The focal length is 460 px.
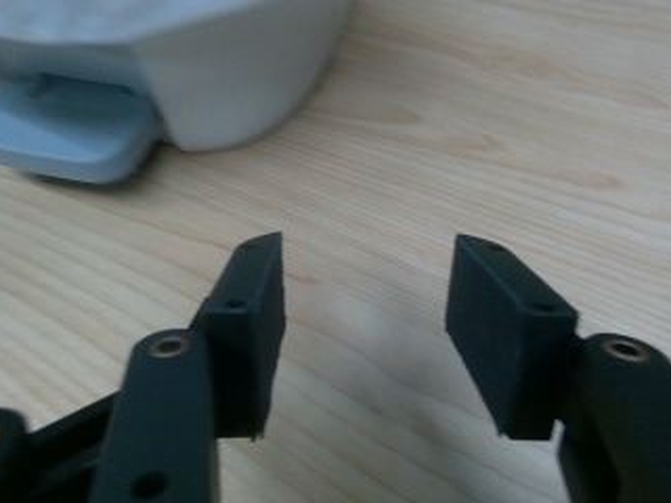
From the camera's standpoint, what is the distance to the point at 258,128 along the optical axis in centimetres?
18.9

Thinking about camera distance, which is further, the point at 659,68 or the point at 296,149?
the point at 659,68

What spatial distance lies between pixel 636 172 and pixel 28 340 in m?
0.236

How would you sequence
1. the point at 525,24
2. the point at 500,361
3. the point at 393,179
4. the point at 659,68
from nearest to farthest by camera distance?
the point at 500,361 < the point at 393,179 < the point at 659,68 < the point at 525,24

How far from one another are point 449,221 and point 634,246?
0.066 meters

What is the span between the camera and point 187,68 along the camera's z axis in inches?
6.04

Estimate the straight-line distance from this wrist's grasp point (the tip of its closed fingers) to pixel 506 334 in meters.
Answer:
0.043

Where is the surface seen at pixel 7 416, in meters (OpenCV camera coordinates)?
(-0.042, 0.021, 0.057)

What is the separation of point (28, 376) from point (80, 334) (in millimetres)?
19

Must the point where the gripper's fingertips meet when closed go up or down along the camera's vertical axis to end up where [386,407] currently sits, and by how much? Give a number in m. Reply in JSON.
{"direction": "down", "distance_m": 0.040}

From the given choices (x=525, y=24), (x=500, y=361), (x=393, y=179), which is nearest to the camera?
(x=500, y=361)

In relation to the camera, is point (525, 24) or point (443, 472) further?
point (525, 24)

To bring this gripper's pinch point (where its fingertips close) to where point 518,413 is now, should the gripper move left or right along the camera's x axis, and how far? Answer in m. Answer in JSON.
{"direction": "right", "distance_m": 0.025}

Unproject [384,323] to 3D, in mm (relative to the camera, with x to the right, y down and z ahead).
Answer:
(16, 24, 151)

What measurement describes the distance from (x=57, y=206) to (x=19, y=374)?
0.069 meters

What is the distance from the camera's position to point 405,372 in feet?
0.468

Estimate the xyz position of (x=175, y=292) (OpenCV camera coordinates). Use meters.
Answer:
(-0.056, 0.014, 0.158)

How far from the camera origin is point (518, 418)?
0.077 m

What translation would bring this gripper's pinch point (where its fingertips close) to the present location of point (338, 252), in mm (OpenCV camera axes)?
(-4, -6, 54)

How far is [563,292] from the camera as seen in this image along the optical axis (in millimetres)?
157

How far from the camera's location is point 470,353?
0.301 feet

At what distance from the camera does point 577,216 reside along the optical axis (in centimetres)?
17.5

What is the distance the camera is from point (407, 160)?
0.191 m

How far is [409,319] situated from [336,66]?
0.139m

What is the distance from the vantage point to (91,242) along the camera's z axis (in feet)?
0.557

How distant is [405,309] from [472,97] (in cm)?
11.5

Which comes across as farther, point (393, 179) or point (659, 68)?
point (659, 68)
